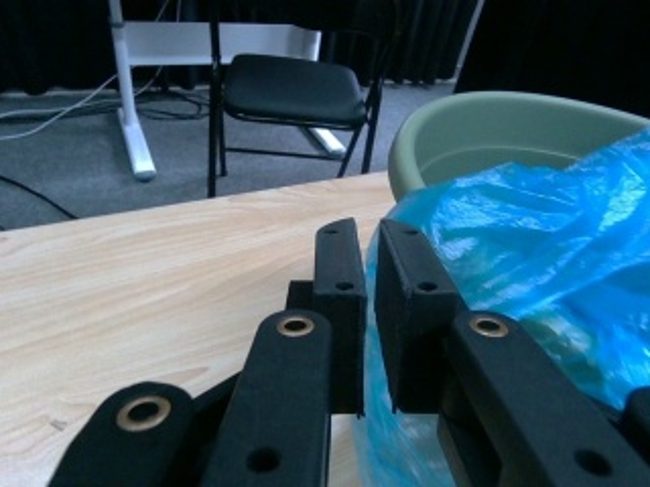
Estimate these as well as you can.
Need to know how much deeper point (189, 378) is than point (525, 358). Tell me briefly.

From the viewpoint, point (189, 378) is farther than point (525, 358) by approximately 9.4 inches.

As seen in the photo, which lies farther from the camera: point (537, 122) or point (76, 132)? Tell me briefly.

Of the two, point (537, 122) and point (76, 132), the farther is point (76, 132).

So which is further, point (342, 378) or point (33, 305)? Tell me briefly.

Ranking point (342, 378) and point (33, 305) by depth, the farther comes out as point (33, 305).

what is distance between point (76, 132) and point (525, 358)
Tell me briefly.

Going straight from point (76, 132) to point (525, 358) covers 75.7 inches.

